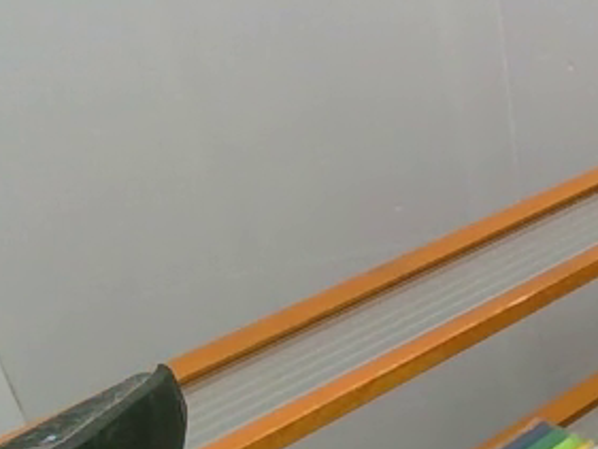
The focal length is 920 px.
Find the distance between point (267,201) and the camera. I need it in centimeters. 68 cm
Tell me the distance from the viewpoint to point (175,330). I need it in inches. 28 in
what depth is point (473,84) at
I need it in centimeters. 64 cm
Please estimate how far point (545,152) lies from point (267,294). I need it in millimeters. 232 mm
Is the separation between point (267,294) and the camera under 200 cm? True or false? true
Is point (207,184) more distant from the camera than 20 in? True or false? true
